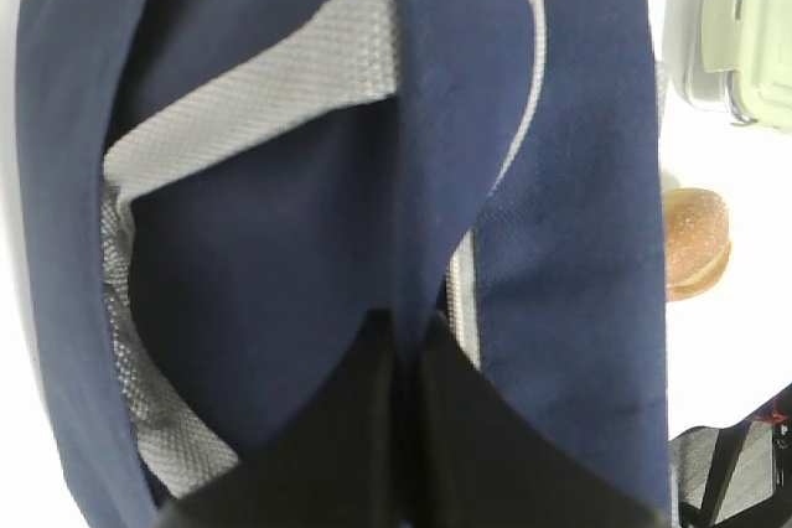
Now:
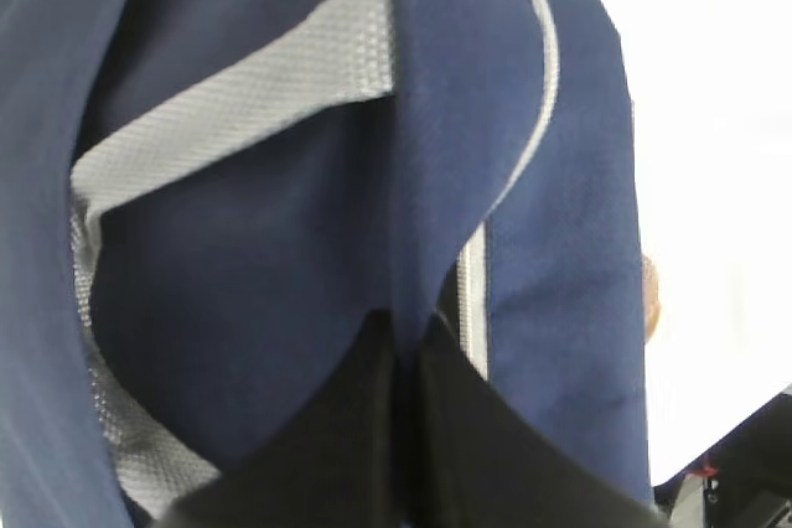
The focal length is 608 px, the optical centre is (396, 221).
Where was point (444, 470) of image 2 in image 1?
on the gripper
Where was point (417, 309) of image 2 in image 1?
moved
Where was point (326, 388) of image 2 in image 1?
on the gripper
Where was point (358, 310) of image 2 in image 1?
moved
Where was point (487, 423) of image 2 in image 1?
on the gripper
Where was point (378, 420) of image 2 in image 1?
on the gripper
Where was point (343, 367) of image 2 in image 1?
on the gripper
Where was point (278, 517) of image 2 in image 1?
on the gripper
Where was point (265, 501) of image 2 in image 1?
on the gripper
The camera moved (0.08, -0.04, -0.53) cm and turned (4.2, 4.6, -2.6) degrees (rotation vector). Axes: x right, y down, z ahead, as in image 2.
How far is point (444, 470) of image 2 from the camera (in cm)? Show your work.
In image 1: it moves with the camera, so can't triangulate
Estimated depth: about 6.8 cm
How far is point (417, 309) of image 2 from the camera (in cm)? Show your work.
In image 1: it moved, so can't triangulate
Estimated depth: about 10.4 cm
